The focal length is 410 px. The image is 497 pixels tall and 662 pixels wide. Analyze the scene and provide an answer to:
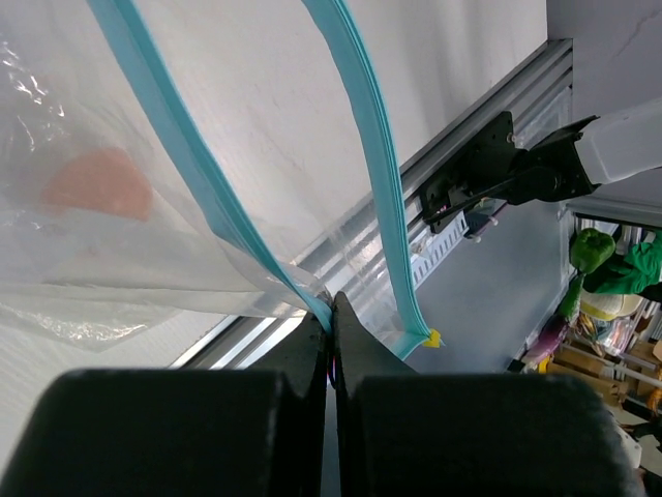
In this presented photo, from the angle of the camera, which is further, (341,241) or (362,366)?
(341,241)

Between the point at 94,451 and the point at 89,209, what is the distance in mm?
278

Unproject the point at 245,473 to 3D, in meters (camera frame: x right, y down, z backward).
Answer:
(-0.007, 0.017, -0.030)

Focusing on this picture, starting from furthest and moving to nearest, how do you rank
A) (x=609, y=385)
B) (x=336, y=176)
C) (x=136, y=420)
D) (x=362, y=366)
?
1. (x=609, y=385)
2. (x=336, y=176)
3. (x=362, y=366)
4. (x=136, y=420)

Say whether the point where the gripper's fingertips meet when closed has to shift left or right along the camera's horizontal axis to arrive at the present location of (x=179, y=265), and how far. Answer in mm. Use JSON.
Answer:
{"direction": "left", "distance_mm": 118}

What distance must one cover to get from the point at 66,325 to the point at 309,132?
0.234 m

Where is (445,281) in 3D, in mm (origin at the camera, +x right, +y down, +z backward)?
(151, 40, -551)

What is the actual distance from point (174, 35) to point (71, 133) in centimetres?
9.0

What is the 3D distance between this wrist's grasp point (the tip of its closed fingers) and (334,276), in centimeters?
26.3

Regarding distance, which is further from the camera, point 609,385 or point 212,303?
point 609,385

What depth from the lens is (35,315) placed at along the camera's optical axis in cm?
25.2

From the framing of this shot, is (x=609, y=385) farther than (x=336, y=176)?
Yes

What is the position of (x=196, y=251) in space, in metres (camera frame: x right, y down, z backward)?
(-0.108, -0.001, -0.313)

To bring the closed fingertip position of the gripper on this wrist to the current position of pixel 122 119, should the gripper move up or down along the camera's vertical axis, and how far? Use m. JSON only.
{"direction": "up", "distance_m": 0.103}

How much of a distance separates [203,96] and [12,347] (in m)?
0.201

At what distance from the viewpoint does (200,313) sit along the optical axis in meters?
0.327

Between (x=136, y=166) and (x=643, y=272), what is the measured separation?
1.433m

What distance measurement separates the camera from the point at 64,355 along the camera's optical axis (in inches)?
10.45

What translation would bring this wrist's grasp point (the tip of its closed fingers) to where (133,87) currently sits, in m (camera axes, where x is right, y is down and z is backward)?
(-0.127, -0.123, -0.107)

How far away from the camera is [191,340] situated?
1.065 ft

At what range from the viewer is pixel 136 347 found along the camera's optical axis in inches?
11.67

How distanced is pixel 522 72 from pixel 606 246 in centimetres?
46.4

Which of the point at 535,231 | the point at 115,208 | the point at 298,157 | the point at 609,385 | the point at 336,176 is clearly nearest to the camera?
the point at 115,208

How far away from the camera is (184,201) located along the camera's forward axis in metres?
0.294

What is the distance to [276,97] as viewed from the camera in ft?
1.050

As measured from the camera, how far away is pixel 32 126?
0.233 meters

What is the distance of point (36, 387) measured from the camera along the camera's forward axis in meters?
0.260
